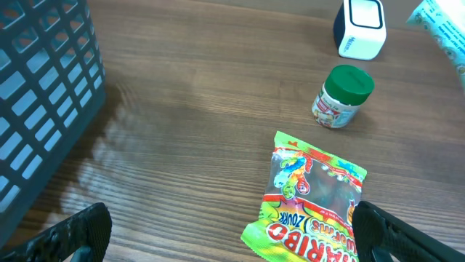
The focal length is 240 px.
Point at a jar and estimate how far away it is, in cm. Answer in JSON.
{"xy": [347, 87], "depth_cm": 33.7}
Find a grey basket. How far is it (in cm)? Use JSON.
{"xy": [52, 71], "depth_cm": 25.4}
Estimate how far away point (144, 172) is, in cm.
31.8
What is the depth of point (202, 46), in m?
0.501
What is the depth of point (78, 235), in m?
0.074
